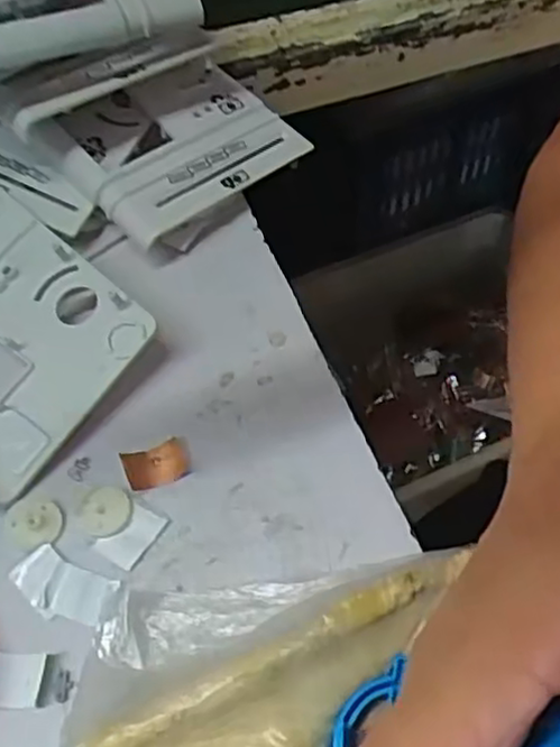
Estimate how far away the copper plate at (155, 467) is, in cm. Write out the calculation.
Endpoints: (124, 474), (189, 454)
Actual span ≈ 3.1 cm
Span in pixels = √((189 − 124)² + (474 − 454)²) = 68 px
Focal length ≈ 780 px
Depth = focal length × actual span / span in pixels = 780 × 3.1 / 68 = 35.6 cm
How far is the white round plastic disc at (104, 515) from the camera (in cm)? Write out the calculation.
Endpoints: (76, 512), (132, 512)
Actual span ≈ 2.4 cm
Span in pixels = 132 − 76 = 56 px
Depth = focal length × actual span / span in pixels = 780 × 2.4 / 56 = 33.4 cm
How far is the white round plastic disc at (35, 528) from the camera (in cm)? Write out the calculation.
Endpoints: (5, 524), (63, 524)
Actual span ≈ 2.5 cm
Span in pixels = 63 − 5 = 58 px
Depth = focal length × actual span / span in pixels = 780 × 2.5 / 58 = 33.6 cm
